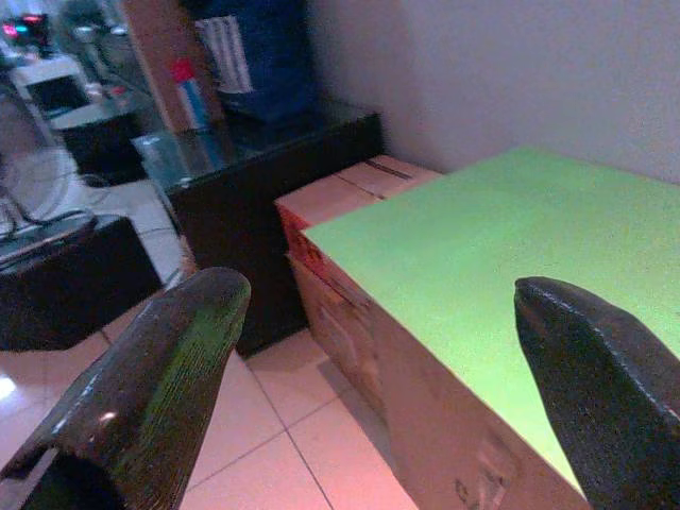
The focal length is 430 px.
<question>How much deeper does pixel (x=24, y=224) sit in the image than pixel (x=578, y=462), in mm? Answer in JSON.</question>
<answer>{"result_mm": 1150}</answer>
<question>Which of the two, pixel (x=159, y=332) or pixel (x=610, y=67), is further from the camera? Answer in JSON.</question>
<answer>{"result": "pixel (x=610, y=67)"}</answer>
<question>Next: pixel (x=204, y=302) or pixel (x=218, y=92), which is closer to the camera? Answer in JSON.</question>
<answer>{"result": "pixel (x=204, y=302)"}</answer>
